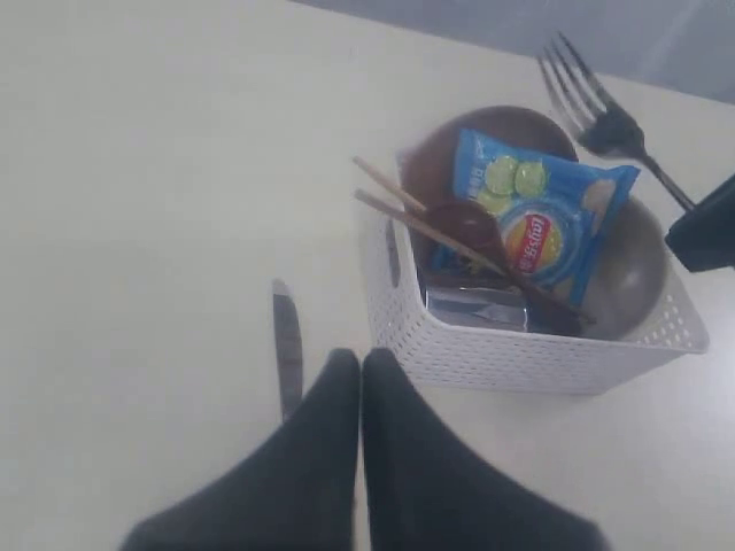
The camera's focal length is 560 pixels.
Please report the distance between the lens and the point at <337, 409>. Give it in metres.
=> Roughly 0.087 m
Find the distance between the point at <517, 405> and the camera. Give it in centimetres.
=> Roughly 41.5 cm
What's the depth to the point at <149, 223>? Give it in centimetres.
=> Roughly 39.4 cm
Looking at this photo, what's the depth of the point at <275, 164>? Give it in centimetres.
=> Roughly 47.3 cm
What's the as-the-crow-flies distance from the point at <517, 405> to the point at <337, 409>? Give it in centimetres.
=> Roughly 35.8 cm
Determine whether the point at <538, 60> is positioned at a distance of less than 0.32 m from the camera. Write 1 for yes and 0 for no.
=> 0
